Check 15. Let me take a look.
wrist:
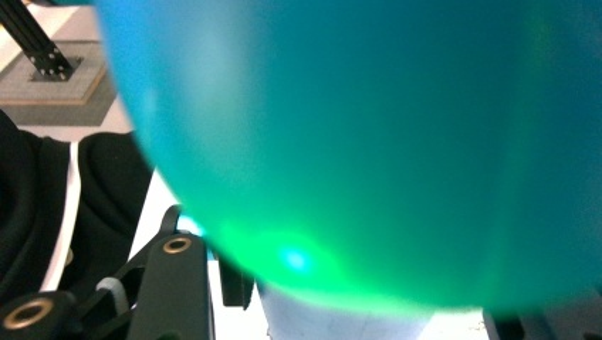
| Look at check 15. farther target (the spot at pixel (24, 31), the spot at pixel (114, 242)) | The spot at pixel (24, 31). |
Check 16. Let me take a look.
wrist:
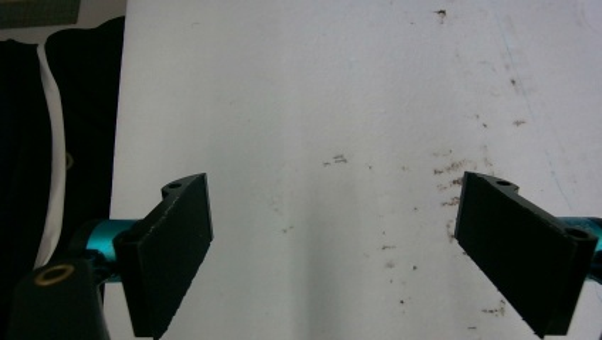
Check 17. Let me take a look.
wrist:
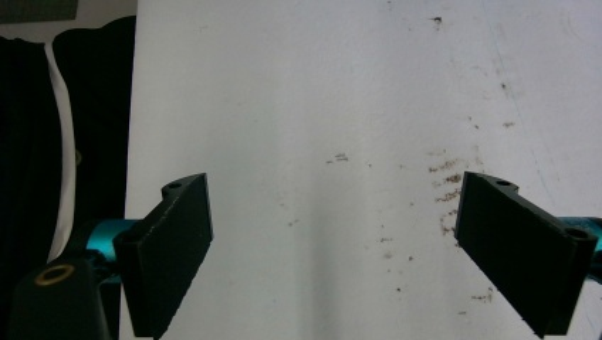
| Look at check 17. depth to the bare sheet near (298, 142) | 23.2 centimeters. |
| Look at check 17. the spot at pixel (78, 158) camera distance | 33.9 centimeters. |
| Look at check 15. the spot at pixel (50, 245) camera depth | 29.9 centimeters. |
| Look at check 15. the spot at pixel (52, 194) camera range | 32.5 centimeters. |
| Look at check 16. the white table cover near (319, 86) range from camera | 22.9 centimeters. |
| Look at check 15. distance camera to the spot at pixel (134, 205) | 36.1 centimeters. |
